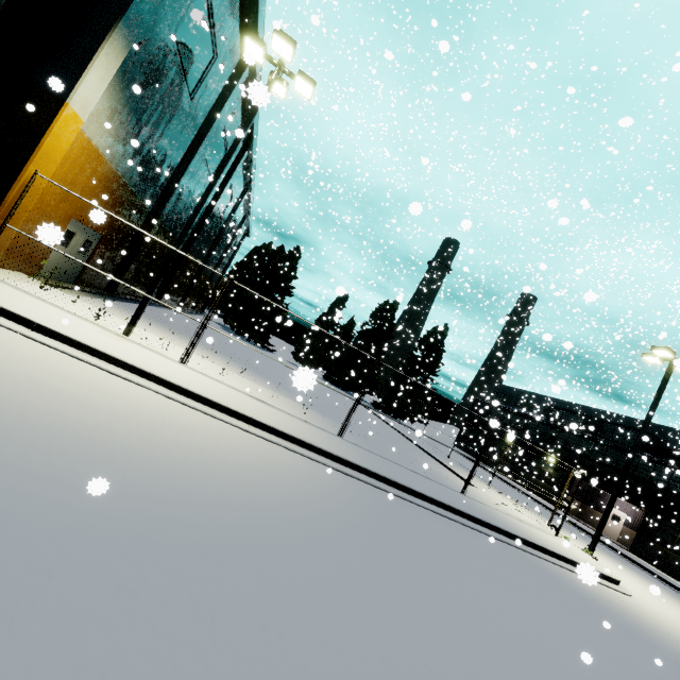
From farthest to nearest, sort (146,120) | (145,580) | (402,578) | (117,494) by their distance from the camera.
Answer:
(146,120) > (402,578) > (117,494) > (145,580)

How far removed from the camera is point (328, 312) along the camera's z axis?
4372 centimetres

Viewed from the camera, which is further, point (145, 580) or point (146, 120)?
point (146, 120)

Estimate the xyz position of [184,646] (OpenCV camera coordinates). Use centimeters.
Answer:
(-115, 226, 250)

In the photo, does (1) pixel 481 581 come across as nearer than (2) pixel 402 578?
No

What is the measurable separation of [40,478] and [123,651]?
202 centimetres

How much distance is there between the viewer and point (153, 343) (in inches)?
436

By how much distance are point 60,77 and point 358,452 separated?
1328cm

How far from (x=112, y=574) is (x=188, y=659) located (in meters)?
0.92

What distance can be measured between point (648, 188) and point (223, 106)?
20080mm

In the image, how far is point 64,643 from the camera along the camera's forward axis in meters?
2.14

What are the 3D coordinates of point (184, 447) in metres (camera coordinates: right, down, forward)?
(-2.57, 1.78, 5.61)

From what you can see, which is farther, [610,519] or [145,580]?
[610,519]

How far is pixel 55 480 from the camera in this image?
136 inches

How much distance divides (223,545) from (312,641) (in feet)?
4.32

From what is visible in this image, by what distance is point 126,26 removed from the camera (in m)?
9.50

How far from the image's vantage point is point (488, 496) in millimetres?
15977

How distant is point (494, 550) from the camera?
8.95 meters

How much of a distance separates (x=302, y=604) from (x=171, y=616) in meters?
1.39

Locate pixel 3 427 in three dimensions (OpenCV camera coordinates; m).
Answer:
(-3.79, 0.99, 3.83)

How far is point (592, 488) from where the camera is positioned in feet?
109

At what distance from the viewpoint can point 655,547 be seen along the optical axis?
84.7ft

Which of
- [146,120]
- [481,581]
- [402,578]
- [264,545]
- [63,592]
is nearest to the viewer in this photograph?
[63,592]
